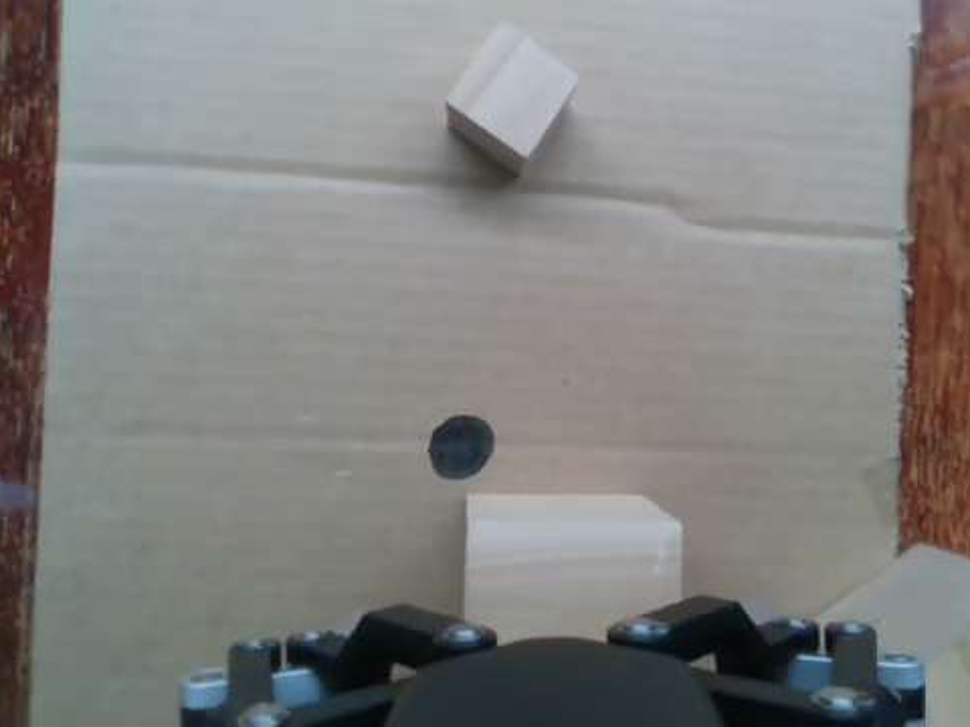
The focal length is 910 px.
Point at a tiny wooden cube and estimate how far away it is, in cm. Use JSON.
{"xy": [510, 97], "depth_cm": 27.8}
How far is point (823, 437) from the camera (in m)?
0.324
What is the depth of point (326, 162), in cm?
30.3
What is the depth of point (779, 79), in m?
0.322
